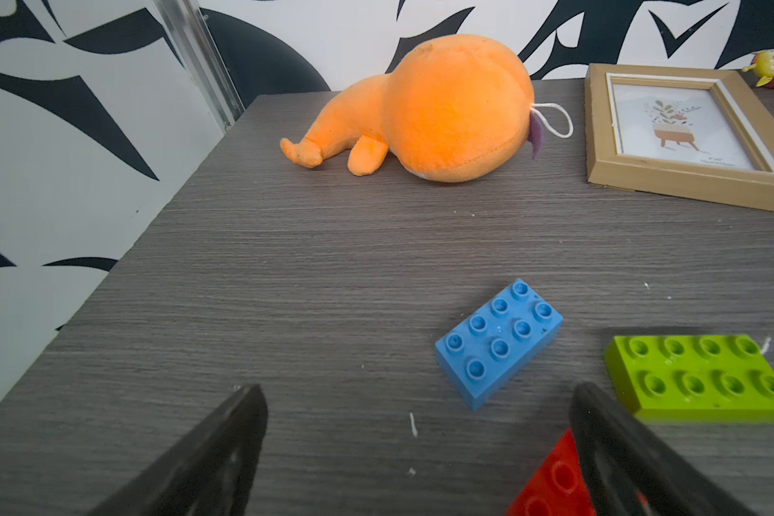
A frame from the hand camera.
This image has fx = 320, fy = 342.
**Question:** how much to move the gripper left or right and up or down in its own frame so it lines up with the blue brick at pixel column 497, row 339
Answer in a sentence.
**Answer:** The alignment correction needed for the blue brick at pixel column 497, row 339 in the end effector's frame is 43mm to the right and 33mm down.

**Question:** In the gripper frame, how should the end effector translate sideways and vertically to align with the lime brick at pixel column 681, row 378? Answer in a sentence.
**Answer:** Aligning the claw with the lime brick at pixel column 681, row 378 in the gripper's frame takes 121mm to the right and 35mm down.

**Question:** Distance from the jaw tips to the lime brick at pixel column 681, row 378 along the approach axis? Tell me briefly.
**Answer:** 36mm ahead.

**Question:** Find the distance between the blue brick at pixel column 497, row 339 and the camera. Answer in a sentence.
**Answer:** That's 160mm.

